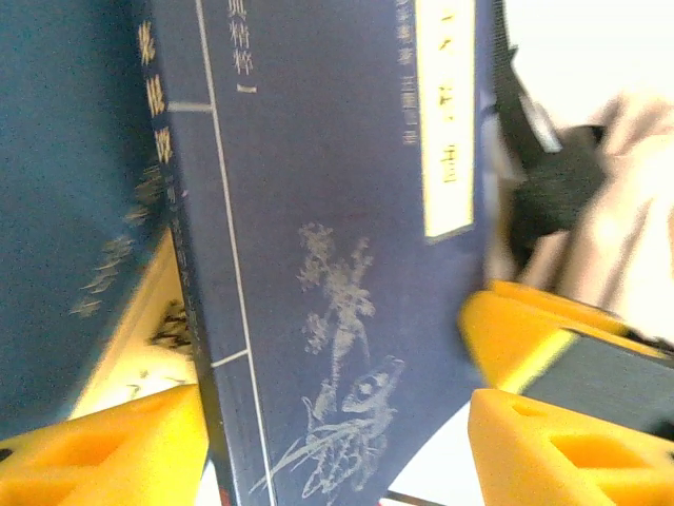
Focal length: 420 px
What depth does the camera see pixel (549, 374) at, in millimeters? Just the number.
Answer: 135
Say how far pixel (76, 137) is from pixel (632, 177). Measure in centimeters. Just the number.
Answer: 25.2
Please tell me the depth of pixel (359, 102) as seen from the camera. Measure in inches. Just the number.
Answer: 4.4
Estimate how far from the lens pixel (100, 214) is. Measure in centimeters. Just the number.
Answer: 9.2
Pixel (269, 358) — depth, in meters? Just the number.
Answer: 0.100
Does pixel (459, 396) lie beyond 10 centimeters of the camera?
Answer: Yes.
